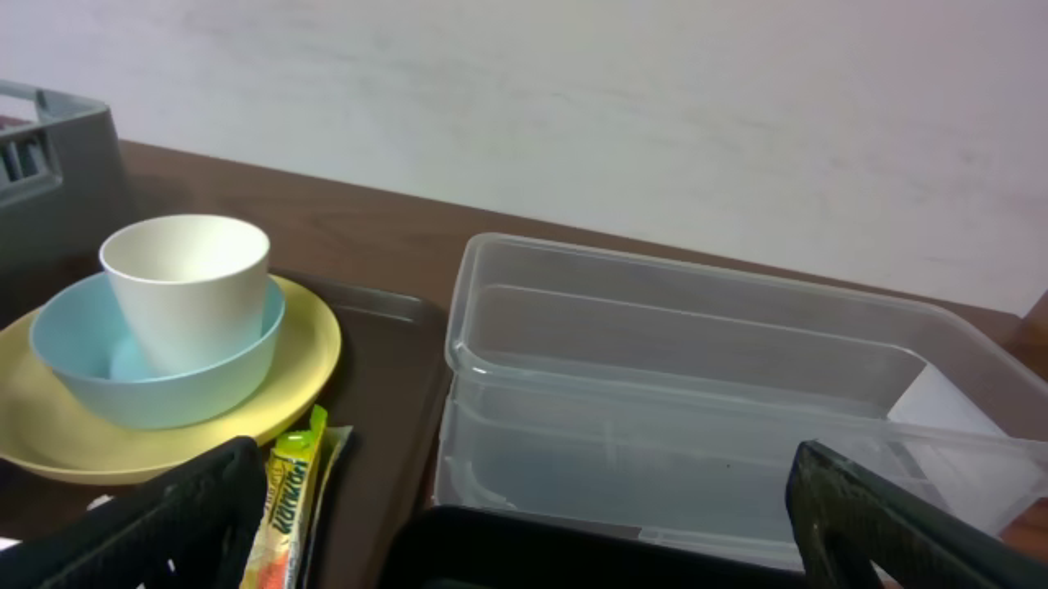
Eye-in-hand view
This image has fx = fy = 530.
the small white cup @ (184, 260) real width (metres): 0.07
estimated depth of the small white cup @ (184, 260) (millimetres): 296
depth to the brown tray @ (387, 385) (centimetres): 34
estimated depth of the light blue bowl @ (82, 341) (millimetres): 285
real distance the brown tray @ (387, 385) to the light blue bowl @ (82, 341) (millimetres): 166
